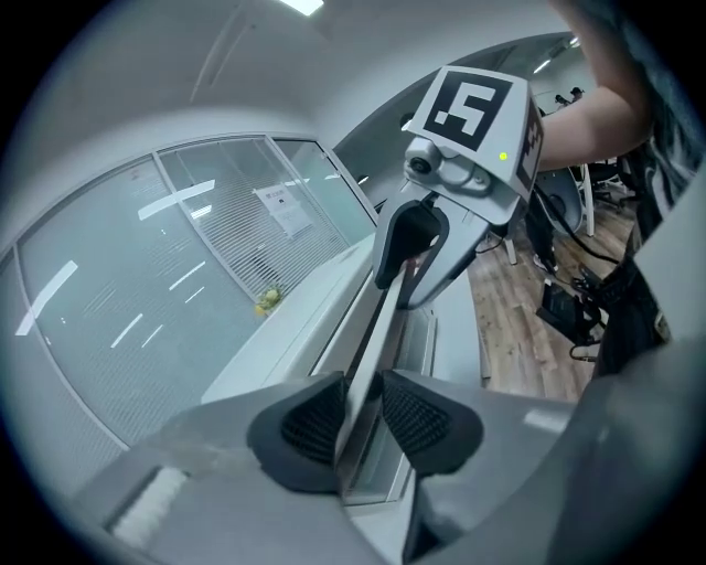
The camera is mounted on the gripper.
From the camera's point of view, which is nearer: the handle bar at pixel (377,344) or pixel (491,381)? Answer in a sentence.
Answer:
When the handle bar at pixel (377,344) and pixel (491,381) are compared by distance to the camera, the closer is the handle bar at pixel (377,344).
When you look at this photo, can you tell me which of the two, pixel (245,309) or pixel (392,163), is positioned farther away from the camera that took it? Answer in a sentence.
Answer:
Of pixel (245,309) and pixel (392,163), the more remote from the camera is pixel (392,163).
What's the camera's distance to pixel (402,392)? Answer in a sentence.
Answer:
The z-distance from the camera to pixel (402,392) is 82 millimetres.
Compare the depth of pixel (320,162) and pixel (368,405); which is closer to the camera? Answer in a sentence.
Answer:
Between pixel (320,162) and pixel (368,405), the one closer to the camera is pixel (368,405).
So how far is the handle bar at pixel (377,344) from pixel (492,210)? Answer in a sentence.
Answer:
Measured point to point, the handle bar at pixel (377,344) and pixel (492,210) are 129 millimetres apart.
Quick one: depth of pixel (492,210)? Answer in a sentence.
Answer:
The camera depth at pixel (492,210) is 91 millimetres.
